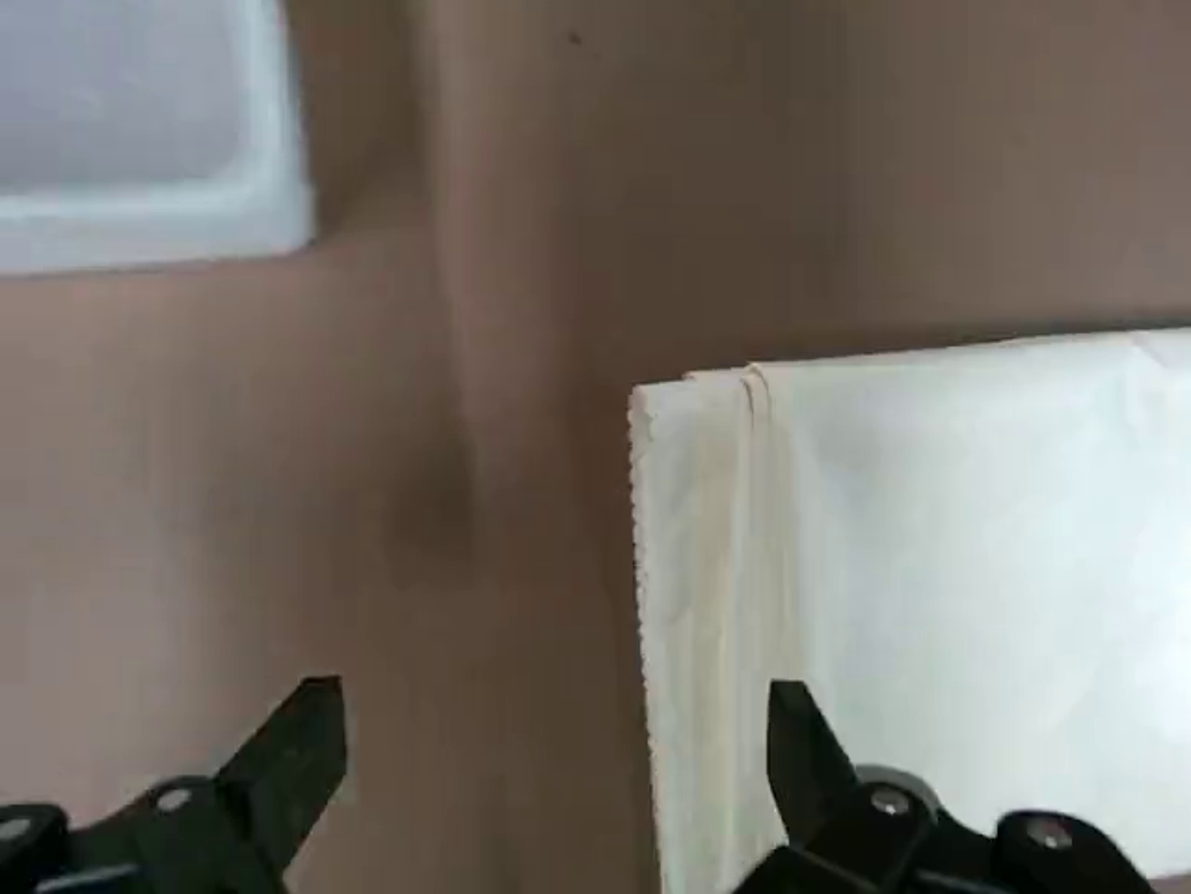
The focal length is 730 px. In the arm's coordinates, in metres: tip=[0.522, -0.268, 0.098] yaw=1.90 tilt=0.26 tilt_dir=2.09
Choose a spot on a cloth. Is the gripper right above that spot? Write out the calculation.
Cloth: pixel (940, 539)
Going straight down, the gripper lands at: (509, 581)
Error right in the image ≈ 0.160 m
Error up in the image ≈ 0.010 m
Image right, in the arm's axes = (cos(yaw), sin(yaw)) = (cos(1.90), sin(1.90)) = (-0.323, 0.946)
Image up, in the arm's axes = (-sin(yaw), cos(yaw)) = (-0.946, -0.323)
Move = error right * image right + error up * image up = 0.160 * (-0.323, 0.946) + 0.010 * (-0.946, -0.323) = (-0.061, 0.148) m
Goal = tip + move = (0.522, -0.268) + (-0.061, 0.148) = (0.461, -0.120) m
Distance to move = sqrt((-0.061)^2 + 0.148^2) = 0.160 m
Lined up (within 0.02 m)? 0.160 >= 0.02, so no
